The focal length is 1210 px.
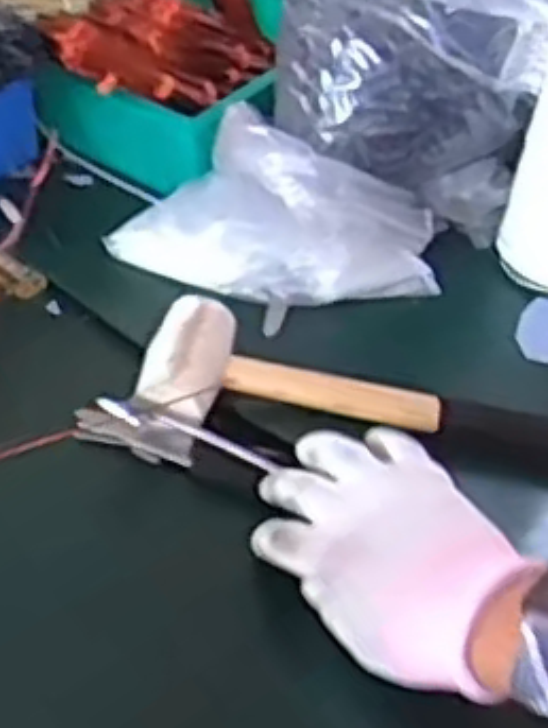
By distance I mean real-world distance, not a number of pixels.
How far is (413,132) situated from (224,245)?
14.9 cm

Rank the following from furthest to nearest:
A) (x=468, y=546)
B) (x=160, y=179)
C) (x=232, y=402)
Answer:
1. (x=160, y=179)
2. (x=232, y=402)
3. (x=468, y=546)

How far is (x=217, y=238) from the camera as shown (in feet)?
2.659

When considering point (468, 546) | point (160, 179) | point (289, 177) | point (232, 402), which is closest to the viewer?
point (468, 546)

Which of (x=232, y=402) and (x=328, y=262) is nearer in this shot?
(x=232, y=402)

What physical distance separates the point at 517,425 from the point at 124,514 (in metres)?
0.244

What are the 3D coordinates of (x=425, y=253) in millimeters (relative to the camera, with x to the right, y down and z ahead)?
(107, -77, 848)

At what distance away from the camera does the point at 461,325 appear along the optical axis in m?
0.821

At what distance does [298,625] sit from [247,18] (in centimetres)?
60.6

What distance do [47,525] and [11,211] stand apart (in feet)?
0.793

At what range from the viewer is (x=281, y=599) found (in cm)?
62.2

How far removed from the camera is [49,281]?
2.685 ft

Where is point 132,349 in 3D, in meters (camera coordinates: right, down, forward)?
(-0.087, -0.009, 0.758)

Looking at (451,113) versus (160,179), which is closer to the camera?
(451,113)

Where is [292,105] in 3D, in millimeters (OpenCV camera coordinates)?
(13, -177, 834)

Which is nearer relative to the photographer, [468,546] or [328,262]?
[468,546]

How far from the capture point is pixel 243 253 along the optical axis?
2.638 ft

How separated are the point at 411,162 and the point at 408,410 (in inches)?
8.23

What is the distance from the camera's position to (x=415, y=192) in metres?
0.853

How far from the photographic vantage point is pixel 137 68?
868mm

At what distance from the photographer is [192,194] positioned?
2.783 feet

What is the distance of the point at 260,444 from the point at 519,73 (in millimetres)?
321

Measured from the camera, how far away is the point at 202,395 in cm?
69.5
